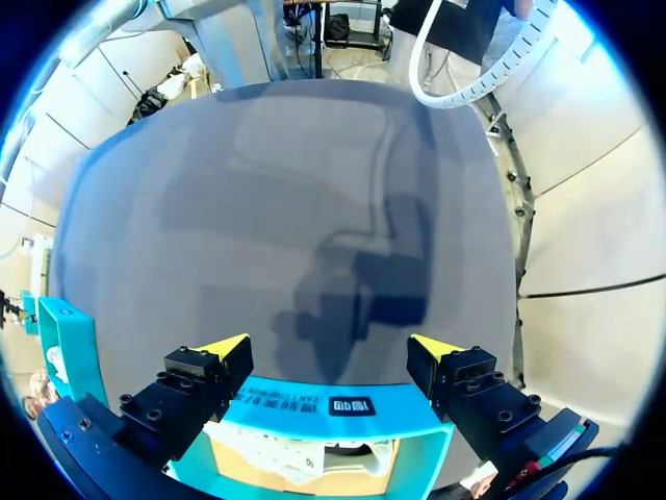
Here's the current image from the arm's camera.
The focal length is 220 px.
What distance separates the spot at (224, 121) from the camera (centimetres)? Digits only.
39.2

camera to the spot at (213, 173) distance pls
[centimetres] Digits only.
36.5

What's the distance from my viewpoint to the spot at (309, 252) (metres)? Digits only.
0.337

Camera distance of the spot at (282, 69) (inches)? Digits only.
27.7

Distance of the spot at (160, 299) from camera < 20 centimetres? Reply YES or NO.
NO

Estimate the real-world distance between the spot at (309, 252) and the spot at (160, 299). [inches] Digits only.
12.0

